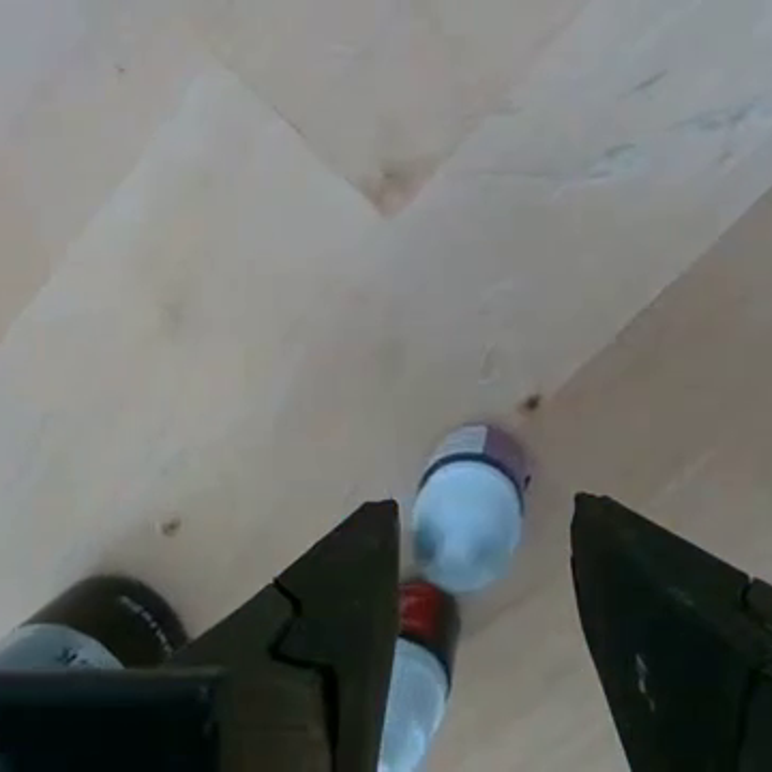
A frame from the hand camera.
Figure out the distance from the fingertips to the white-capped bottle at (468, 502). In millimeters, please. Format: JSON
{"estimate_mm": 4}
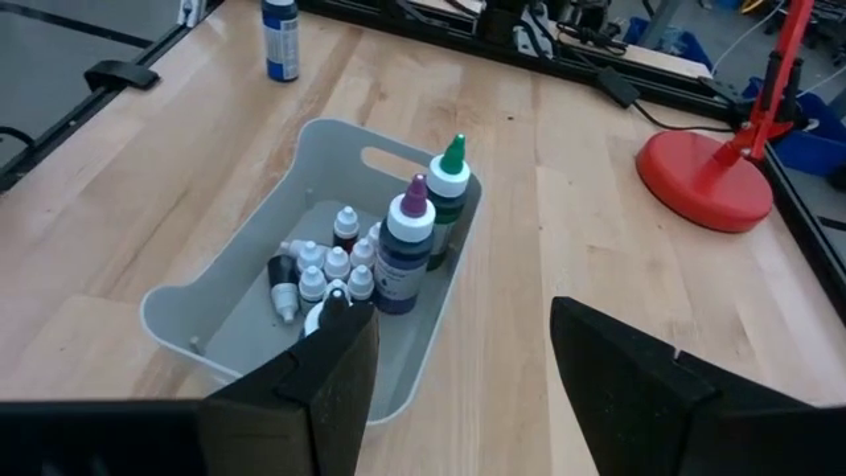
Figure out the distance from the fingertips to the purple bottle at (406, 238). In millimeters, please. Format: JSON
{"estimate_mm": 146}
